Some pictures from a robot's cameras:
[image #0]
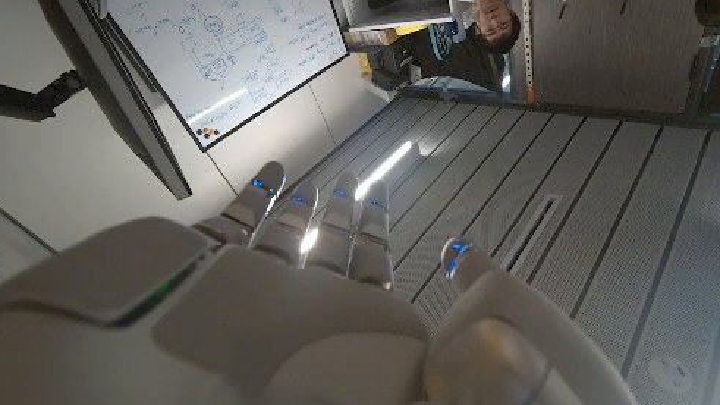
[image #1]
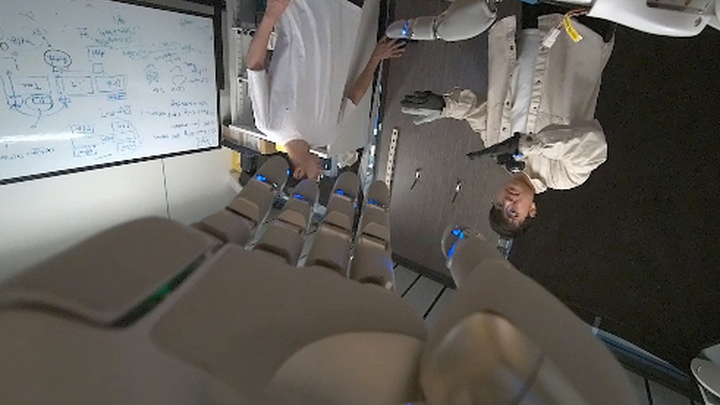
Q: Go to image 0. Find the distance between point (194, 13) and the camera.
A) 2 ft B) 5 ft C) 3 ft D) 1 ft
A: B
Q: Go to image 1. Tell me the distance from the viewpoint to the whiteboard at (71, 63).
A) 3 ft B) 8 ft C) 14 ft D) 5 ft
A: D
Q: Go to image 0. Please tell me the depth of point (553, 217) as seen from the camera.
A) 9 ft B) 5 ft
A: B
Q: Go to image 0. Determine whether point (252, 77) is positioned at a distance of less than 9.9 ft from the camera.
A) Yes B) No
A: A
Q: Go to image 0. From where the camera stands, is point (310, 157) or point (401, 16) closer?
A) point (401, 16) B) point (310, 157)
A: A
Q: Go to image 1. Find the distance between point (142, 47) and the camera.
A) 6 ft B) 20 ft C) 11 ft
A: A
